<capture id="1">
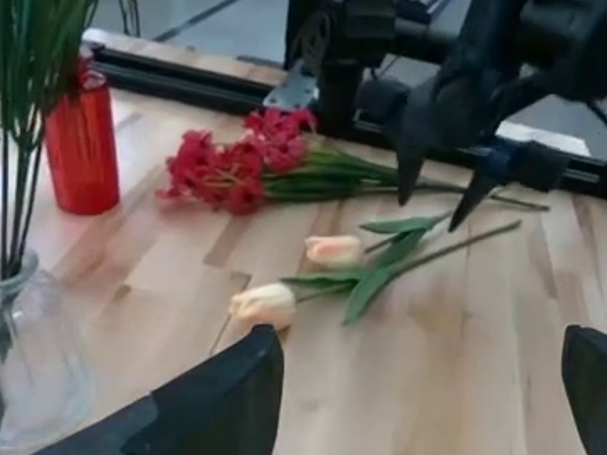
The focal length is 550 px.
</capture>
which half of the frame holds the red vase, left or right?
left
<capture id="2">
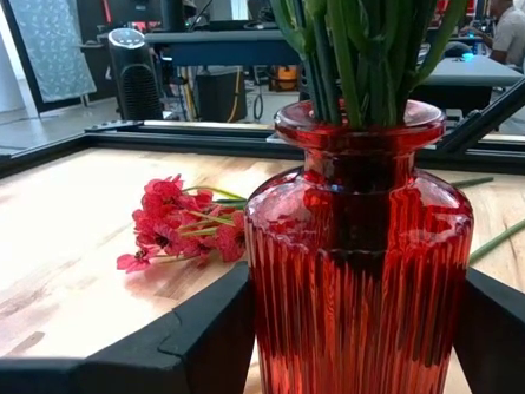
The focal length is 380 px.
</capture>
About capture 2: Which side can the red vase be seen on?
right
